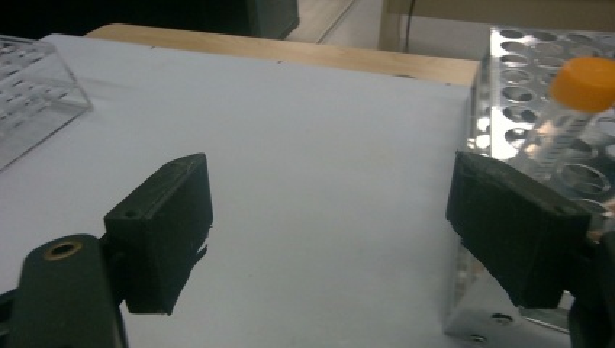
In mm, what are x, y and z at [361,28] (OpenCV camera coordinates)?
(364, -969, 2090)

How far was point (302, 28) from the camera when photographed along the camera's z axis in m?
2.125

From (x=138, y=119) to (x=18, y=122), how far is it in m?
0.098

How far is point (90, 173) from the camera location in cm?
27.6

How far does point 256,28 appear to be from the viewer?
59.83 inches

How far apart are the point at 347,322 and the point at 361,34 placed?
6.971 feet

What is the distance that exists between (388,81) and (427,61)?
106 mm

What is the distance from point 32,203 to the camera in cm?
25.5

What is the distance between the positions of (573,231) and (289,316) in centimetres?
15.4

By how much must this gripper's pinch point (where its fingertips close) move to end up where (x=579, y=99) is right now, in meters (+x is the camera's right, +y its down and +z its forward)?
(0.089, -0.033, 0.000)

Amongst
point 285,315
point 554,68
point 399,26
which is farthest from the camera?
point 399,26

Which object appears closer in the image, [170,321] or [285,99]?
[170,321]

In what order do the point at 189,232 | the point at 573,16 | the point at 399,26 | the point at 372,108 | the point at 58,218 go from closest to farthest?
the point at 189,232
the point at 58,218
the point at 372,108
the point at 573,16
the point at 399,26

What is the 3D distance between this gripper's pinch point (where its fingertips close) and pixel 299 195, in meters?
0.135

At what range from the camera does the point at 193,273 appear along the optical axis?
206 millimetres

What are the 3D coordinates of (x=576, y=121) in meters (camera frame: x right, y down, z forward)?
(0.103, -0.020, 0.120)

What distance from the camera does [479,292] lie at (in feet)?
0.443

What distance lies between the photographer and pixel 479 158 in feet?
0.291

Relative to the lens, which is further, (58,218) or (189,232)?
(58,218)

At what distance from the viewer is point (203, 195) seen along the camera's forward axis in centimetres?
9.3

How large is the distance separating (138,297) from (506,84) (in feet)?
0.781

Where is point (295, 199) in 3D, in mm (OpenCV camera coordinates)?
(-9, 20, 243)

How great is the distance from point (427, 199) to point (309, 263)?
3.98 inches

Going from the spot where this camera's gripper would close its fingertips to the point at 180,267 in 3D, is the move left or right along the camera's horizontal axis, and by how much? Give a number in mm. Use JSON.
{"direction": "left", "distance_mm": 40}

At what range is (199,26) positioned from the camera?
4.466ft

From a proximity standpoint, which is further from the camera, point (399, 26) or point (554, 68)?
point (399, 26)

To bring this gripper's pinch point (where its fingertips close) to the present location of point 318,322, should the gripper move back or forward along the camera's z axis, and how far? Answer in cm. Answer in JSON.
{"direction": "forward", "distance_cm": 6.8}
